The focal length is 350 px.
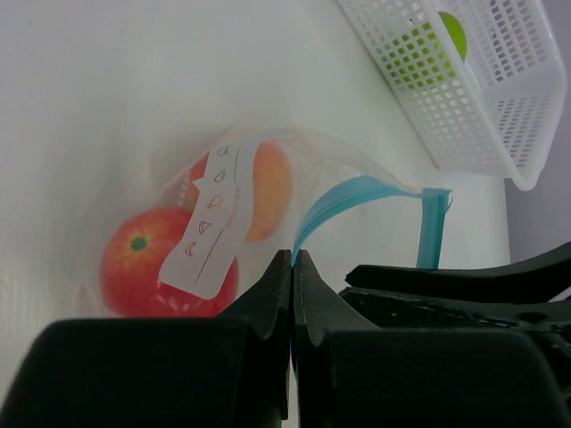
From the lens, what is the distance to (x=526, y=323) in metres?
0.131

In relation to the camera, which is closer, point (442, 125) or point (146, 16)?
point (146, 16)

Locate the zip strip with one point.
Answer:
(351, 194)

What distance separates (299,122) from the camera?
338 mm

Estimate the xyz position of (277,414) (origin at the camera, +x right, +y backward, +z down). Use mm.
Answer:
(-3, -77, 45)

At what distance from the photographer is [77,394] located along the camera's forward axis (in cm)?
3.0

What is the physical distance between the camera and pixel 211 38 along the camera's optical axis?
29.1 centimetres

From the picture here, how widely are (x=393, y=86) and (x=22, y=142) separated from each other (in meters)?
0.367

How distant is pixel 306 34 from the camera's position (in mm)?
354

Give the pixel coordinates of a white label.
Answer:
(211, 228)

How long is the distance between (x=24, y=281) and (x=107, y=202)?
0.217 ft

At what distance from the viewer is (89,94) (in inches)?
9.26

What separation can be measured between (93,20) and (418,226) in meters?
0.386

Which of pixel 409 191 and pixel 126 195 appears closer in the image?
pixel 126 195

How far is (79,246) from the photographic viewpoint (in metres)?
0.224

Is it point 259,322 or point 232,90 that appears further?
point 232,90

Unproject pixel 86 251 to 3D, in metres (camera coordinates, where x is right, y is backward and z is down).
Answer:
(-0.133, -0.226, 0.024)

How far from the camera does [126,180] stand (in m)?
0.244

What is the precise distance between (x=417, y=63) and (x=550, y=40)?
267 mm
